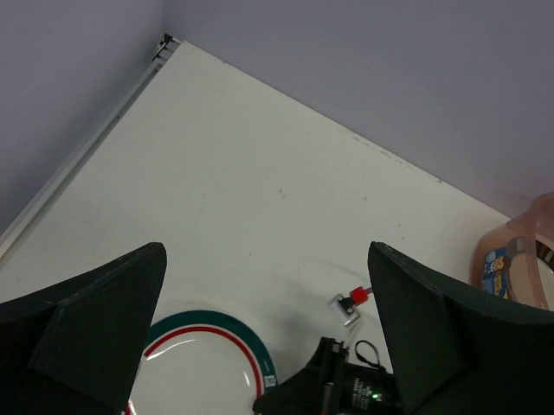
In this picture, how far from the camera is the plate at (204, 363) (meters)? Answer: About 0.442 m.
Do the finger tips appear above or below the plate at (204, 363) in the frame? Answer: In the frame, the finger tips are above the plate at (204, 363).
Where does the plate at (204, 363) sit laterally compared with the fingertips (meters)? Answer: Maybe 0.092 m to the left.
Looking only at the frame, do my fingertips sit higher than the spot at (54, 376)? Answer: Yes.
